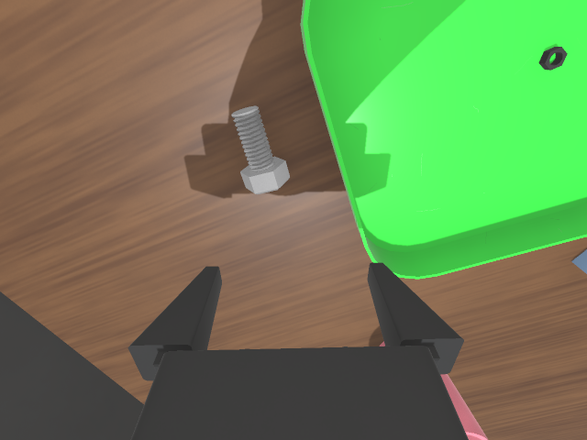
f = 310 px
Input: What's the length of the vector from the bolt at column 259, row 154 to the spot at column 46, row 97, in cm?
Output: 12.6
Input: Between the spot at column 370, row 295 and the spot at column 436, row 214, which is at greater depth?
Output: spot at column 370, row 295
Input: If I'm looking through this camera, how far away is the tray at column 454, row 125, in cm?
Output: 18.4
